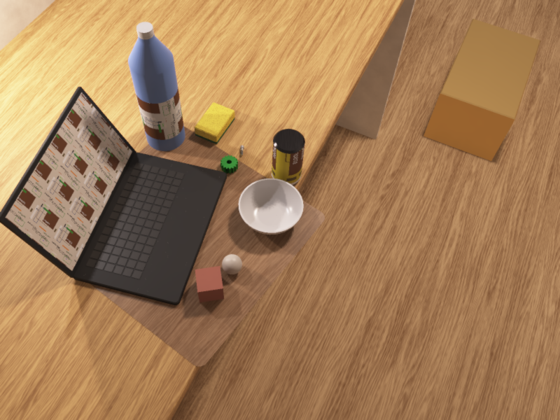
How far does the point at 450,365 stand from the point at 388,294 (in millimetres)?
304

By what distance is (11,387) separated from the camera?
1007 mm

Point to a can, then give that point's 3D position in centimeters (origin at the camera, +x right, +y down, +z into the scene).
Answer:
(288, 155), at (1.6, -11.0, 116.9)

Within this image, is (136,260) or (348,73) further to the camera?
(348,73)

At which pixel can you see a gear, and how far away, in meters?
[229, 164], 1.264 meters

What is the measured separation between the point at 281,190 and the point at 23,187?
0.504 m

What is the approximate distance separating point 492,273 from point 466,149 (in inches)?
21.76

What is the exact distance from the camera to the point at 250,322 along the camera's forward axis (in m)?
1.929

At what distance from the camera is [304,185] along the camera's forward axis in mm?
2240

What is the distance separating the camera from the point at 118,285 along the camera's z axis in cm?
110.6

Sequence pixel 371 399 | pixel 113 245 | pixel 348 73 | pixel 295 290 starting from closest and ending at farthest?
pixel 113 245 < pixel 348 73 < pixel 371 399 < pixel 295 290

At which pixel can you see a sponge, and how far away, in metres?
(214, 123), 1.313 metres

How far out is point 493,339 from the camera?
1929 mm

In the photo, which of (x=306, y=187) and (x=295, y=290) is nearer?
(x=295, y=290)

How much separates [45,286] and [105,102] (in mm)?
484

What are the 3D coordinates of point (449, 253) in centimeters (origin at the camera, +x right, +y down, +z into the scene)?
(62.1, 16.0, 210.2)

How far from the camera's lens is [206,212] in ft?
3.947

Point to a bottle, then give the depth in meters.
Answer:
(157, 90), 1.142 meters

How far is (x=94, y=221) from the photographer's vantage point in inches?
45.88

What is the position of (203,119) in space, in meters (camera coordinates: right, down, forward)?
(-0.176, -0.208, 1.318)

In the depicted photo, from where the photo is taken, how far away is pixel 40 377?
101.8 cm
